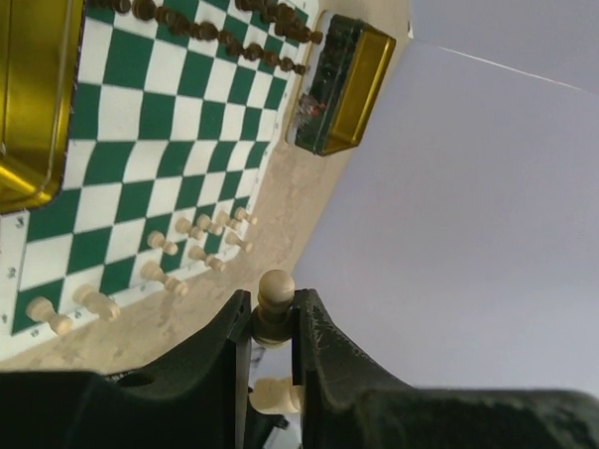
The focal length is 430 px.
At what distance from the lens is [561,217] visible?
81.0 centimetres

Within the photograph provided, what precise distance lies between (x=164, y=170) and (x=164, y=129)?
1.65 inches

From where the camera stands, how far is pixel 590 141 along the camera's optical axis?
82.2cm

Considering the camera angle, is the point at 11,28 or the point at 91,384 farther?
the point at 11,28

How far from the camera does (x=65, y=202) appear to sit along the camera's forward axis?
0.958 ft

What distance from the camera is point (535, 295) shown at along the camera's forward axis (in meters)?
0.795

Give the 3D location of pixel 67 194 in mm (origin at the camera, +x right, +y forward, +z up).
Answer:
(-158, 290, 20)

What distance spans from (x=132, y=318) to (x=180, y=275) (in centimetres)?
7.0

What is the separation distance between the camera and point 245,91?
431 millimetres

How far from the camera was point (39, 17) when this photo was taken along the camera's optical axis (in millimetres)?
199

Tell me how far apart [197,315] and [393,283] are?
44.1 cm

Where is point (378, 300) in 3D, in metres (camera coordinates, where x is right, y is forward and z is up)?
(0.160, 0.864, -0.155)

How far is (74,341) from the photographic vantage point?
1.203 feet

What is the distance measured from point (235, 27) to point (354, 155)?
1.936ft

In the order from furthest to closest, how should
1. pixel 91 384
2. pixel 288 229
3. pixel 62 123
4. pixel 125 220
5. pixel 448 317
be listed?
pixel 448 317
pixel 288 229
pixel 125 220
pixel 62 123
pixel 91 384

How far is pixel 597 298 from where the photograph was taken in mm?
769

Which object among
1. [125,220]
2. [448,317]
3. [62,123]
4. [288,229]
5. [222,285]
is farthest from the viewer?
[448,317]

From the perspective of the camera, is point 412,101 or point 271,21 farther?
point 412,101

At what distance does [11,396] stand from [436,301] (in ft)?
2.846

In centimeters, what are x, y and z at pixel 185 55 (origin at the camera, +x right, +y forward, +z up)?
(-8.9, 33.3, 13.3)

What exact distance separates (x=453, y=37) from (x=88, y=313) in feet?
2.795

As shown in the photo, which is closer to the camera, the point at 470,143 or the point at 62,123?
the point at 62,123

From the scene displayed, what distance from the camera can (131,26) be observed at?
27.7cm
